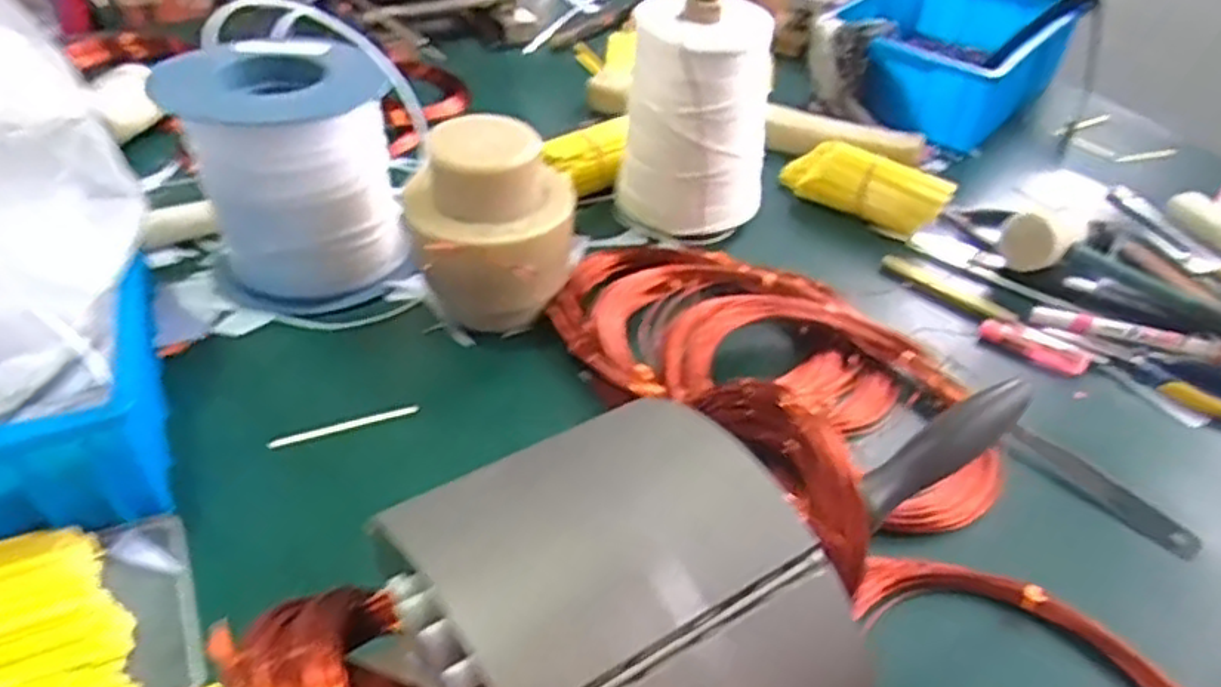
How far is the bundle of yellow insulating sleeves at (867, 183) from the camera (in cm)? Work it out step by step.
Endpoints: (787, 163), (935, 220)
True size ≈ 13.9 cm
Apparent size = √((935 − 787)² + (220 − 163)²) = 159 px
Focal length ≈ 830 px
Depth = focal length × true size / apparent size = 830 × 13.9 / 159 = 72.6 cm
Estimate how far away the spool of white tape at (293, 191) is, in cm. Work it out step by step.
Endpoints: (296, 36), (295, 312)
True size ≈ 19.6 cm
Apparent size = √((296 − 295)² + (312 − 36)²) = 276 px
Depth = focal length × true size / apparent size = 830 × 19.6 / 276 = 58.9 cm
